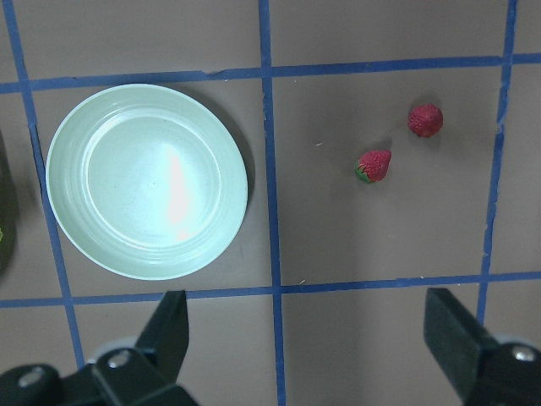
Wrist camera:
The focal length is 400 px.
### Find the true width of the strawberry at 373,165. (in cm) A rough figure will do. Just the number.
3

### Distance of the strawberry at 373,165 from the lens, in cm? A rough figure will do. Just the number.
39

